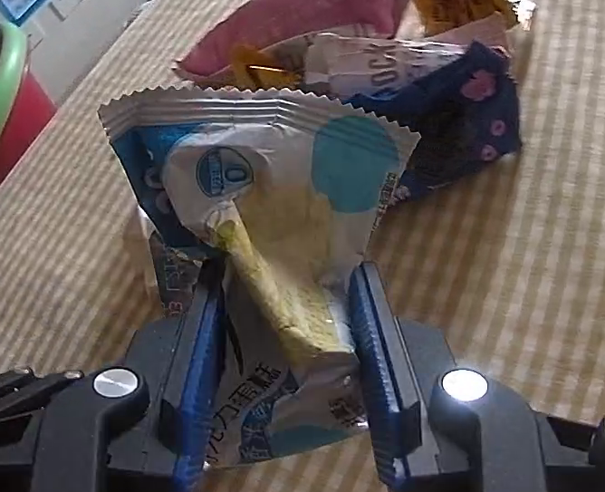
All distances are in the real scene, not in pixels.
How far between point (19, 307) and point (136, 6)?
1896 mm

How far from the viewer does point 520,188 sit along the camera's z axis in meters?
0.239

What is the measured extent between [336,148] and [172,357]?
54 millimetres

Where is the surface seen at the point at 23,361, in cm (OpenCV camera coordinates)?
(-15.4, 7.0, 28.0)

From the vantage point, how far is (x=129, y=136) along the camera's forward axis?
0.120m

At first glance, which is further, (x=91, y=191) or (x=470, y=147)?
(x=91, y=191)

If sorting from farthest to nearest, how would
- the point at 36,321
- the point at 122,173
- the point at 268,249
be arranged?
the point at 122,173
the point at 36,321
the point at 268,249

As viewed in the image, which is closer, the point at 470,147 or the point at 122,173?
the point at 470,147

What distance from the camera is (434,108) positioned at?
9.10 inches

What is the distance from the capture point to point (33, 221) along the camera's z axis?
33.5 cm

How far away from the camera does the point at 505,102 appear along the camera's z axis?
23.2 cm

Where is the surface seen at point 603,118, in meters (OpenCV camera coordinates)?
(0.148, -0.057, 0.240)

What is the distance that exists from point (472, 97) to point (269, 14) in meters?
0.128

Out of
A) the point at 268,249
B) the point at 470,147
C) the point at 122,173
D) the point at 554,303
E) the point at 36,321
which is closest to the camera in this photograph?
the point at 268,249

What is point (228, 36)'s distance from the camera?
0.294 metres

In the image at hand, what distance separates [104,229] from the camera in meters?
0.310

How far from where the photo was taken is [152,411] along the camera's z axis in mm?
80

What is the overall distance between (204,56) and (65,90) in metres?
1.747

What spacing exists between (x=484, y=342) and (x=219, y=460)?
0.127 m

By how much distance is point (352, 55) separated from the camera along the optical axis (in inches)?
10.05

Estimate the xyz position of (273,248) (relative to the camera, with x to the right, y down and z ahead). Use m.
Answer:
(-0.006, 0.001, 0.112)

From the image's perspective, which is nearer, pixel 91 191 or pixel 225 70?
pixel 225 70

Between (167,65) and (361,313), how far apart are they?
12.55 inches
